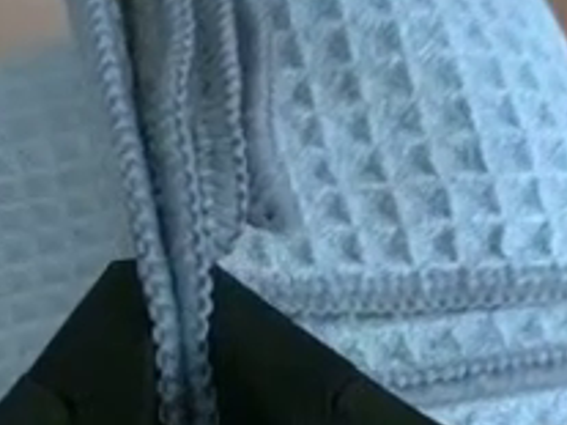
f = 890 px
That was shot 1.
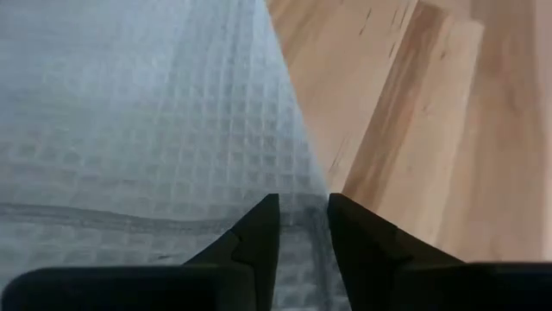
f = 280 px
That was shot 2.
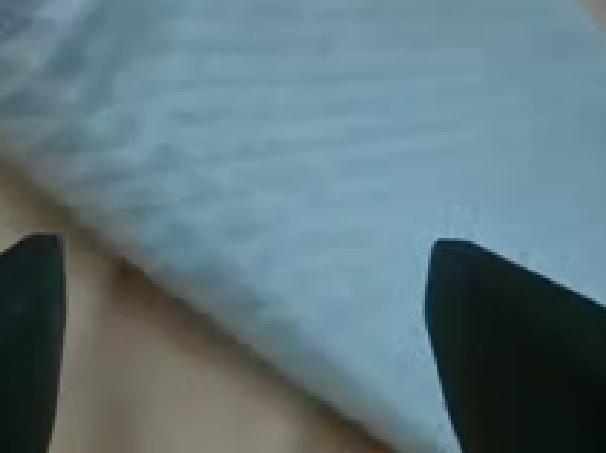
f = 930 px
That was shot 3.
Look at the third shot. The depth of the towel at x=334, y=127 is 152 millimeters.
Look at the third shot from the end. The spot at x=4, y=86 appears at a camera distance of 207 millimeters.
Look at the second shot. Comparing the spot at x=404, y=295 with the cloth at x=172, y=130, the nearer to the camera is the spot at x=404, y=295.
